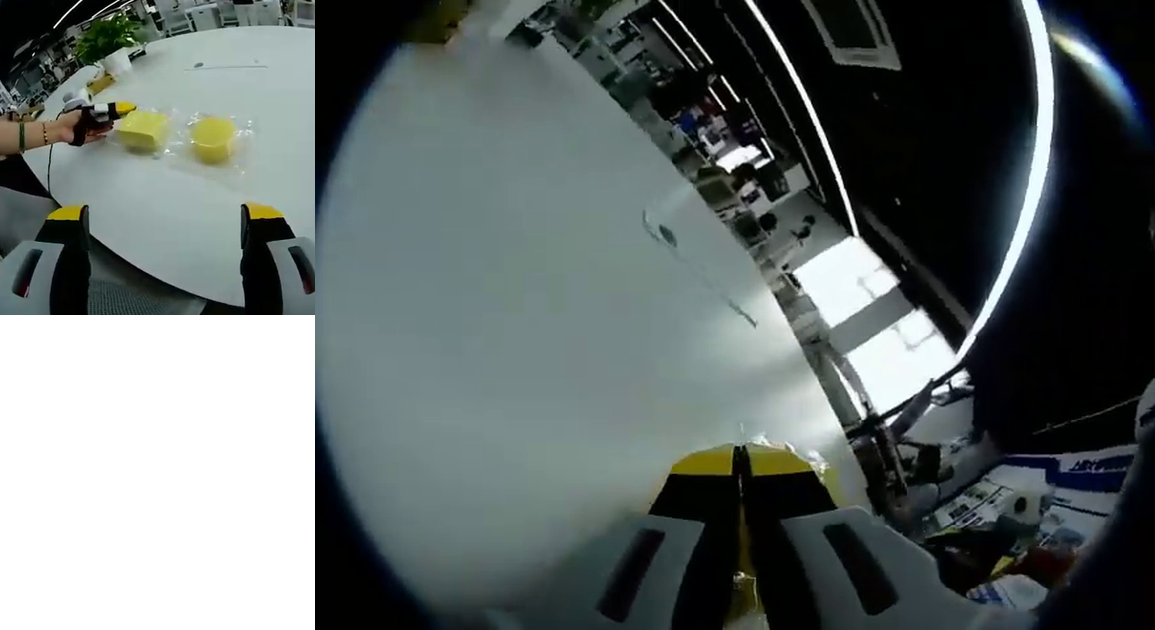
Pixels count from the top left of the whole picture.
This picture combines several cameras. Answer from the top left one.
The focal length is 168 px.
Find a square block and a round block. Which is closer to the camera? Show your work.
Square block: pixel (142, 130), depth ~ 34.4 cm
Round block: pixel (213, 137), depth ~ 26.9 cm
Depths: 26.9 < 34.4
Closer to the camera: round block
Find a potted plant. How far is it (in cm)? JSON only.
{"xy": [109, 42], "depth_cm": 68.3}
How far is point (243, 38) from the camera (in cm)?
65.3
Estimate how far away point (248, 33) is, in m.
0.69
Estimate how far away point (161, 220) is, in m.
0.24
